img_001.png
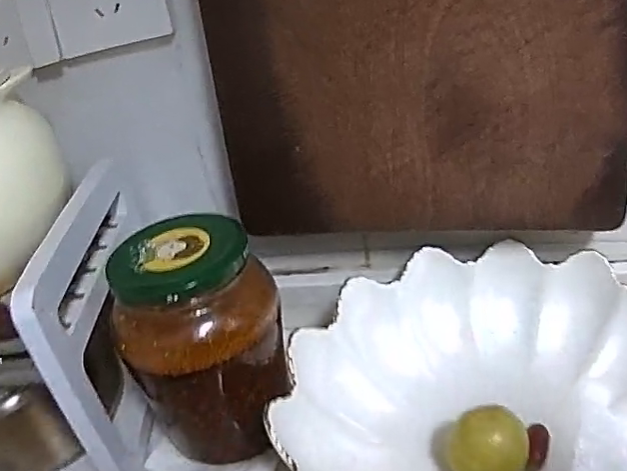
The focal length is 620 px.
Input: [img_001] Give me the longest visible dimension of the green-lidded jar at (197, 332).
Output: 15.8 centimeters
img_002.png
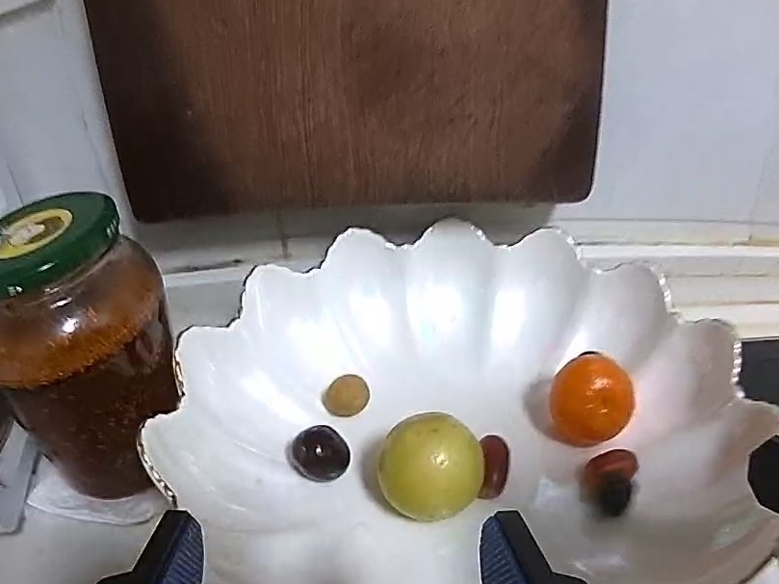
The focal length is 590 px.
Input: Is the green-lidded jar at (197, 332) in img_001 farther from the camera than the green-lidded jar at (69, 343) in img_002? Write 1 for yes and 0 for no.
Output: 1
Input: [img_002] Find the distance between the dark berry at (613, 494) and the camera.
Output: 25.1 centimeters
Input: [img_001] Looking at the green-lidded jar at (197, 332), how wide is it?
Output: 9.5 centimeters
